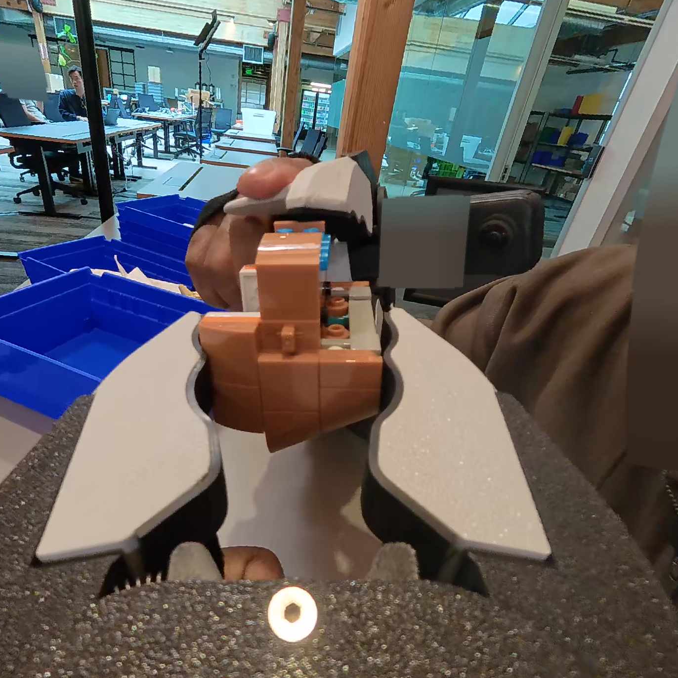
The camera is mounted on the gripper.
<question>Is it pixel (410, 303) or pixel (157, 431) that's closer to the camera?
[a] pixel (157, 431)
[b] pixel (410, 303)</question>
<answer>[a] pixel (157, 431)</answer>
<question>how far is it pixel (410, 303) to pixel (157, 431)
[a] 16.3 ft
[b] 8.2 ft
[c] 4.1 ft
[d] 2.1 ft</question>
<answer>[b] 8.2 ft</answer>
<question>How far is pixel (603, 317) from where the picture was taken?
[a] 1.1 ft
[b] 0.6 ft</question>
<answer>[a] 1.1 ft</answer>
<question>If I drew a straight line from pixel (603, 317) to pixel (121, 137), how long would it be?
[a] 52.4 ft
[b] 18.0 ft
[c] 30.7 ft
[d] 89.3 ft</question>
<answer>[b] 18.0 ft</answer>
